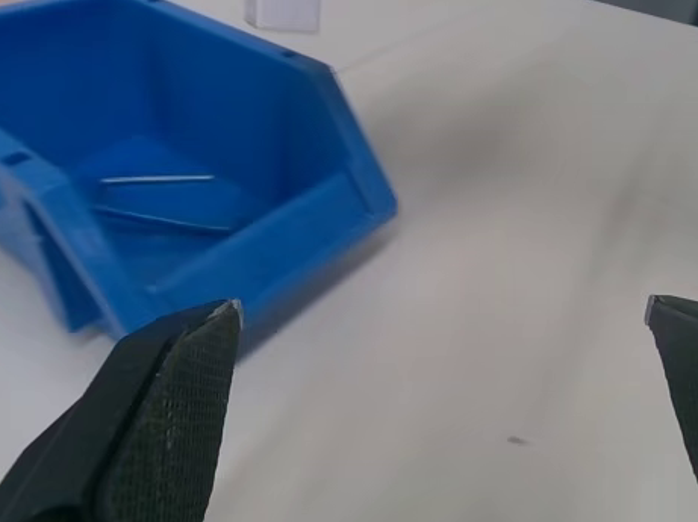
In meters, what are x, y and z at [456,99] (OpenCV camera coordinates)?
(0.068, -0.103, 0.373)

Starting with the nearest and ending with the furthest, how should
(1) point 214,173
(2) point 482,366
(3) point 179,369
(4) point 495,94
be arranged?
(3) point 179,369, (2) point 482,366, (1) point 214,173, (4) point 495,94

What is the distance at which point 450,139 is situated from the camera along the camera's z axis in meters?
0.335

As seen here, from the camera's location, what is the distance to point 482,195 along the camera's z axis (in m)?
0.299

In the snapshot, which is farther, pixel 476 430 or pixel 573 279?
pixel 573 279

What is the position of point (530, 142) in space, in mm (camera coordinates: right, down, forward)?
(106, -69, 339)

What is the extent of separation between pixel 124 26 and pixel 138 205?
8.7cm

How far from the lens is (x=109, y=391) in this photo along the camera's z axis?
7.1 cm

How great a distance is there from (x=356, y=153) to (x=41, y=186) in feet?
0.361

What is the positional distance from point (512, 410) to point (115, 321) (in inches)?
5.25

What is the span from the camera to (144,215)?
270 millimetres

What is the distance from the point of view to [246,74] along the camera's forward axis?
25.2cm

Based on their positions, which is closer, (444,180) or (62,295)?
(62,295)

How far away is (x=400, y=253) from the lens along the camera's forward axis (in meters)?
0.265

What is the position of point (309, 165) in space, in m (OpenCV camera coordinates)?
(-0.016, -0.040, 0.250)

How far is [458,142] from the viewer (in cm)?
33.4

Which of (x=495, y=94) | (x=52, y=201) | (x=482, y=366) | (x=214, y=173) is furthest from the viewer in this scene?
(x=495, y=94)

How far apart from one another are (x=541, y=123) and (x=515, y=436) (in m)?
0.222

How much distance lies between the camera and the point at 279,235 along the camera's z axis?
0.689 ft

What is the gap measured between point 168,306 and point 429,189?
0.518ft

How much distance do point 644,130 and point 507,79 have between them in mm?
97

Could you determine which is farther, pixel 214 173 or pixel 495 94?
pixel 495 94

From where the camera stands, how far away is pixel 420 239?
0.893 ft
